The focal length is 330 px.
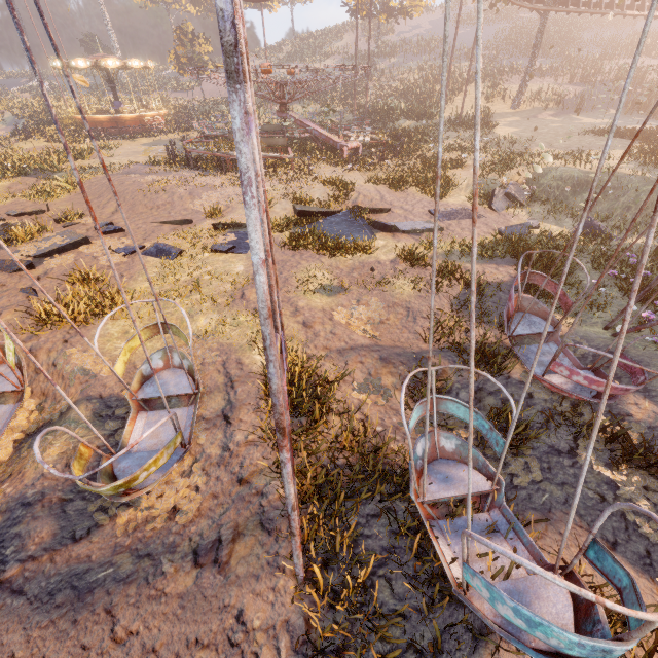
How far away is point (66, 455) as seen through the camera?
4375mm

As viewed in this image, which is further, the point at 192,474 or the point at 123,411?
the point at 123,411

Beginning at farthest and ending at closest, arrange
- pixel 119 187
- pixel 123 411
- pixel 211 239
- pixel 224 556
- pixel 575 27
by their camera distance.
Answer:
1. pixel 575 27
2. pixel 119 187
3. pixel 211 239
4. pixel 123 411
5. pixel 224 556

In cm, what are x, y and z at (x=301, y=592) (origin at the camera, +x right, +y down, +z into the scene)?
(-26, 248, 309)

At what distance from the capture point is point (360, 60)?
49.8 meters

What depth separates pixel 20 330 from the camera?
6379 millimetres

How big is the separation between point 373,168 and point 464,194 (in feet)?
15.0

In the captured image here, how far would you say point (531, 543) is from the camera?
312cm

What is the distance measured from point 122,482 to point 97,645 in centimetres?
139

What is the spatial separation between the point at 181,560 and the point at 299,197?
445 inches

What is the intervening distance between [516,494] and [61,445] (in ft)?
18.9

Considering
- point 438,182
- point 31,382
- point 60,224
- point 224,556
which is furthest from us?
point 60,224

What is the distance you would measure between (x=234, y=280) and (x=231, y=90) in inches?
256

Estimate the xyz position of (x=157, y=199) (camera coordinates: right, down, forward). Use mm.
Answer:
(-6610, -4982, 12703)

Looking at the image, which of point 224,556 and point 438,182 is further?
point 224,556

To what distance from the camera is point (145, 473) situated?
10.9 feet

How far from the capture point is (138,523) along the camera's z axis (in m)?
3.94

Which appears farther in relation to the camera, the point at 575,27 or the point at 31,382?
the point at 575,27

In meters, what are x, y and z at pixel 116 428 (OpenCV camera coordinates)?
(-3.11, 1.45, 4.82)

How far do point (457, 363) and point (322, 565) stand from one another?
3928 mm

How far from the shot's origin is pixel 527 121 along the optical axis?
2561 cm

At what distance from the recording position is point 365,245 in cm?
905

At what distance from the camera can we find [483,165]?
14.7 m
